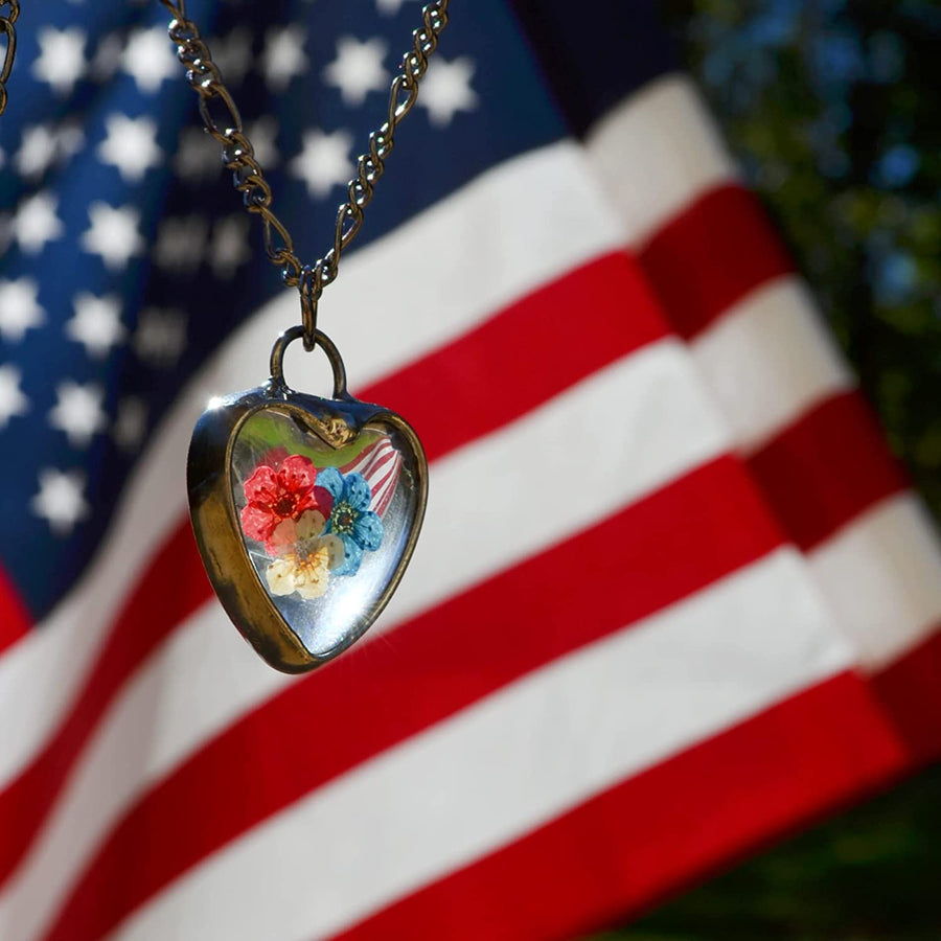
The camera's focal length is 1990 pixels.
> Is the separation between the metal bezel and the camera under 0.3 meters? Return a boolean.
True
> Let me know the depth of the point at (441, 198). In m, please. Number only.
0.298
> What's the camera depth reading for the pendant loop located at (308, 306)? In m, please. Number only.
0.199
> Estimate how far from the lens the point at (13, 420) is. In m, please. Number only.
0.282
